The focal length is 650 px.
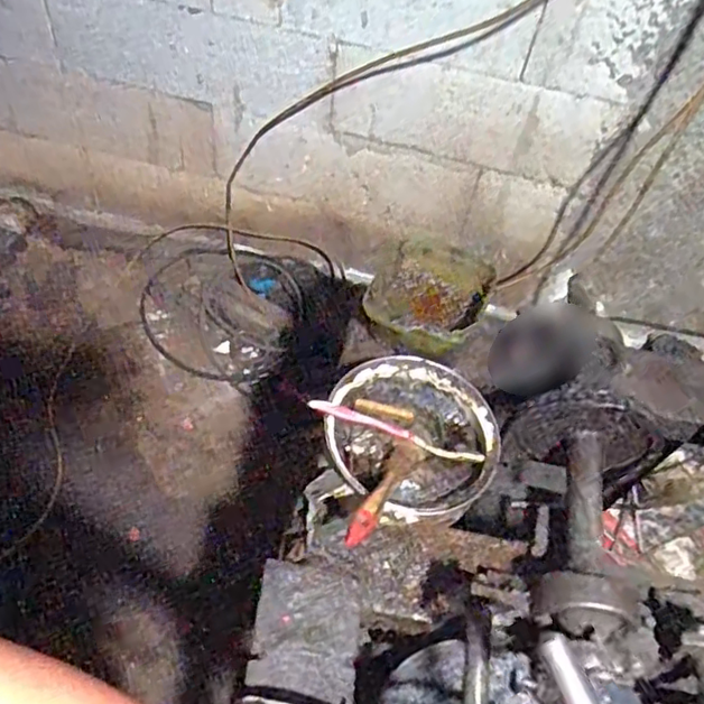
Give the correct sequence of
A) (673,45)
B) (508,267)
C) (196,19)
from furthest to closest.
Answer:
(508,267), (196,19), (673,45)

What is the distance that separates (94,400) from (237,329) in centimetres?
37.3

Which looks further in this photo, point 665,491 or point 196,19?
point 665,491

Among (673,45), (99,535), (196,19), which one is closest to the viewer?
(673,45)

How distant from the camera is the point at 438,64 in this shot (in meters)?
1.21

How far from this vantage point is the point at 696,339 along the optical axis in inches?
64.08

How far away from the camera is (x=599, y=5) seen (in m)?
1.08

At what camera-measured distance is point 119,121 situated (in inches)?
58.53

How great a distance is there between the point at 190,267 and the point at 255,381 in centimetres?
35.3

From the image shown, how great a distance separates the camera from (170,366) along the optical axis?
1.59 m

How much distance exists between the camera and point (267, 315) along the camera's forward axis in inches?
63.86

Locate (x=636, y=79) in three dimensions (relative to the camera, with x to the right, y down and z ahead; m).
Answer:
(0.507, -0.487, 1.167)

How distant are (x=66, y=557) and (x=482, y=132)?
1213mm

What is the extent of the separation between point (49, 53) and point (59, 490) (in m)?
0.93

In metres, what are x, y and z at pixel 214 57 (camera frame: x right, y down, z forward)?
(-0.268, -0.575, 1.278)

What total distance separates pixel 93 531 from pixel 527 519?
1.03 metres

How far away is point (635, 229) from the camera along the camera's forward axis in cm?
141.7

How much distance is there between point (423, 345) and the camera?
74.9 centimetres

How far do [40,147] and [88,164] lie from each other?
124mm

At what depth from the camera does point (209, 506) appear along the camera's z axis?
141.3 centimetres

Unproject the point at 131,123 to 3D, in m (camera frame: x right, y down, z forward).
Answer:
(-0.498, -0.516, 1.480)

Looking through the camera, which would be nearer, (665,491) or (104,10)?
(104,10)
